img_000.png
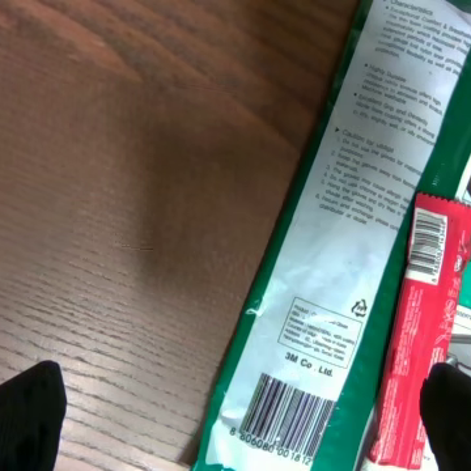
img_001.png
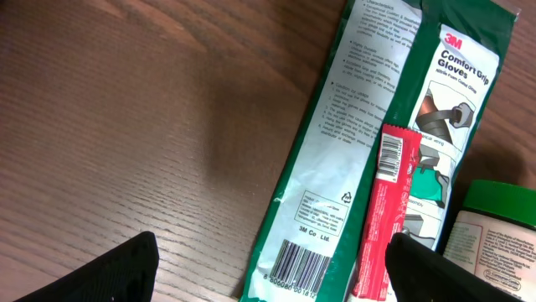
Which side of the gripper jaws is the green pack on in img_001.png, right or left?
Right
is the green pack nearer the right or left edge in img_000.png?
Right
